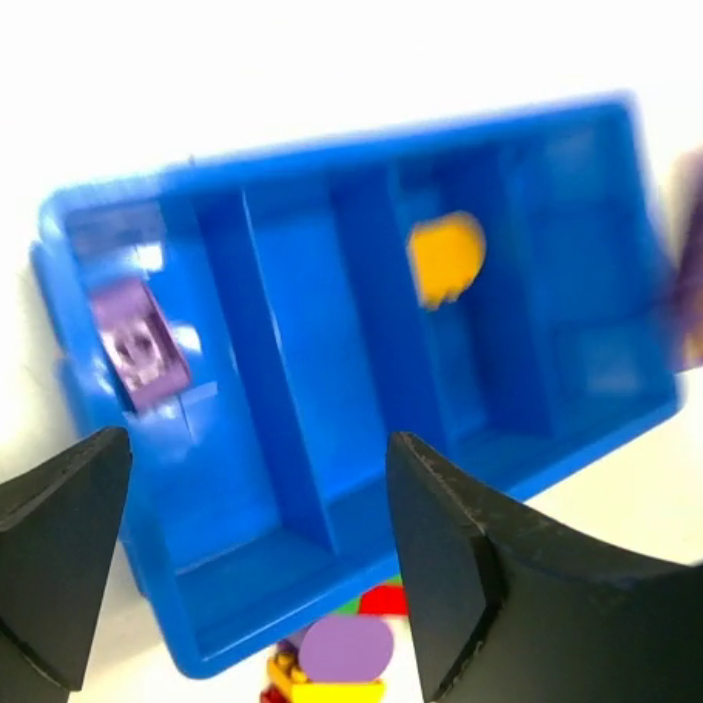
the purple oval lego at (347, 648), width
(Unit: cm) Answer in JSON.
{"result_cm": 3.8}
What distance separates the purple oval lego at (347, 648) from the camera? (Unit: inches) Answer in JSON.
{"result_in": 13.1}
